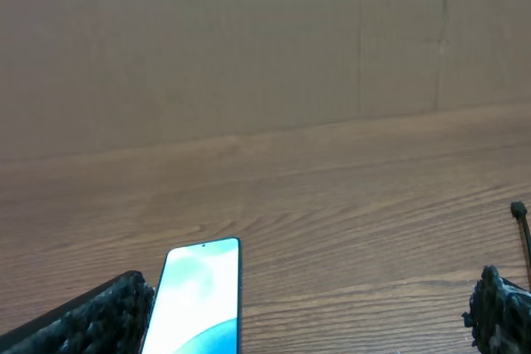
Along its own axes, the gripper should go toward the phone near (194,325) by 0.098 meters left and 0.164 meters down.
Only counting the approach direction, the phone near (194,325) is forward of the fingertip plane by 0.122 meters.
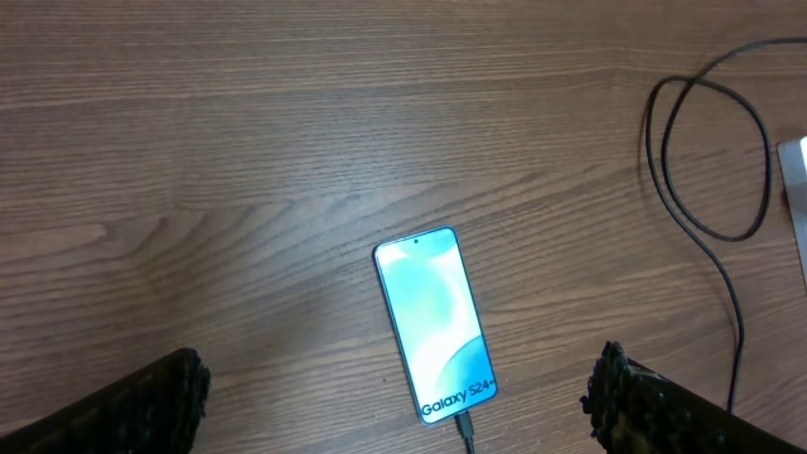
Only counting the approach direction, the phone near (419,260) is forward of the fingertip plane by 0.233 meters.
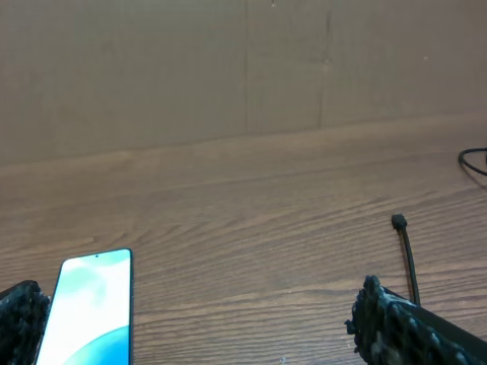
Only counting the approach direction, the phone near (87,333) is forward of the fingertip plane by 0.122 meters.
